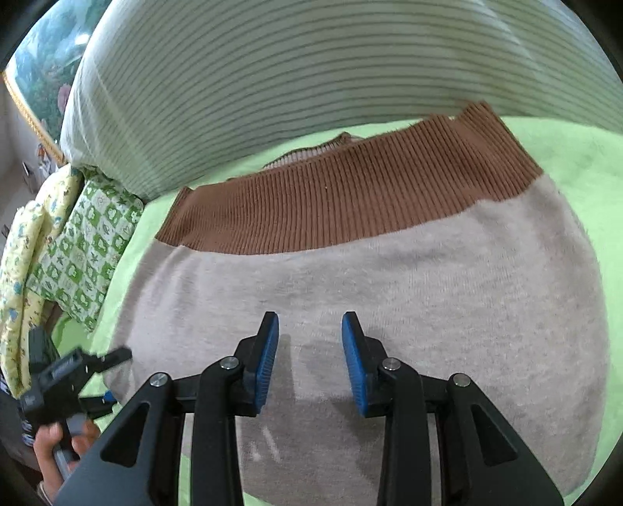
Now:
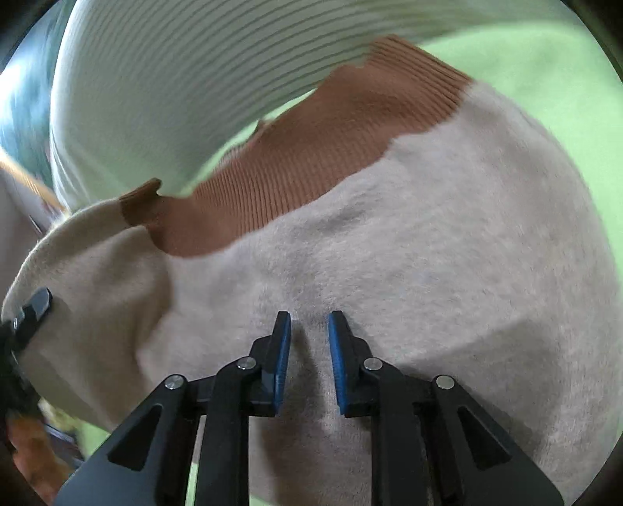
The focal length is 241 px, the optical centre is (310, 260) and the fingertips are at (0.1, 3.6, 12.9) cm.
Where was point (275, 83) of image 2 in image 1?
[360, 101]
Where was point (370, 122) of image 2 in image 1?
[454, 175]
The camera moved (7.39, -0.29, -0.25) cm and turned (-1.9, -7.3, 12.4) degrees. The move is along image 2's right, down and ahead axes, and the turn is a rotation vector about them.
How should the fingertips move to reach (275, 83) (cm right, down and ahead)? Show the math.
Same point in image 1: (360, 101)
Lens distortion: too large to triangulate
Depth: about 18.7 cm
Right of the camera: about -3.4 cm
Down from the camera: about -17.3 cm
Offset = (right, down, depth) - fingertips = (-3.4, -17.3, 18.7) - (0.1, 3.6, 12.9) = (-3.5, -20.9, 5.8) cm
Between the fingers? no
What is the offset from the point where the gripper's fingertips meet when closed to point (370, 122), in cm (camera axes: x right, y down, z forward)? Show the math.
Same point in image 1: (454, 175)
Lens distortion: too large to triangulate
Depth: about 14.4 cm
Right of the camera: about 4.2 cm
Down from the camera: about -9.6 cm
Offset = (right, down, depth) - fingertips = (4.2, -9.6, 14.4) - (0.1, 3.6, 12.9) = (4.1, -13.2, 1.5) cm
Between the fingers? no
